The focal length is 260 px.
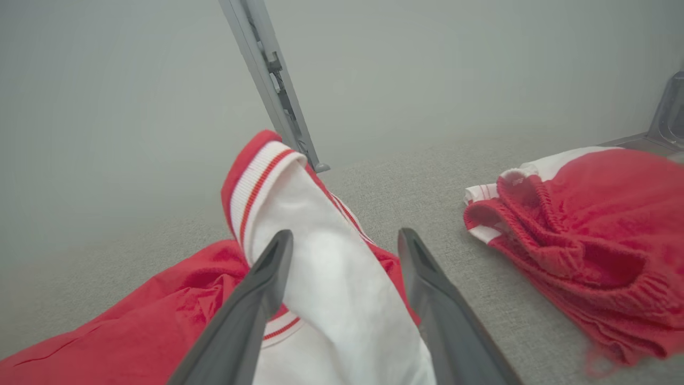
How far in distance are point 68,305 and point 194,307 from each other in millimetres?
215

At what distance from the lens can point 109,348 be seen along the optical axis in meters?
0.180

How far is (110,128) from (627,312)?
83.2 centimetres

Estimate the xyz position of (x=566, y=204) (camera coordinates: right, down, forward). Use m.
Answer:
(0.154, -0.006, 0.177)

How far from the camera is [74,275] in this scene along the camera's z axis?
32.1 cm

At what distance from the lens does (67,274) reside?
330 millimetres

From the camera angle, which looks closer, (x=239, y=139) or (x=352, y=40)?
(x=352, y=40)

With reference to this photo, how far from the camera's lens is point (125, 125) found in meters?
0.577

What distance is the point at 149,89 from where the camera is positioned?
54.1 centimetres

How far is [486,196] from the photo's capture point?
211 mm

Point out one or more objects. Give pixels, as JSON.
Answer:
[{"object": "white sleeve", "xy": [331, 277]}]

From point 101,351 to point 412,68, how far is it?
659mm

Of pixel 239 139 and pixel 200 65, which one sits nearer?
pixel 200 65

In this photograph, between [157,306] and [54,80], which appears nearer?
[157,306]

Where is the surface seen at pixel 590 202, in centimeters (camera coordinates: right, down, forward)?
(16.7, -0.8, 17.1)

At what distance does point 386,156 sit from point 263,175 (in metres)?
0.299

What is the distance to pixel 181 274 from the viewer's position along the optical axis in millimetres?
213

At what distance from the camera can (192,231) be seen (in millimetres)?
330
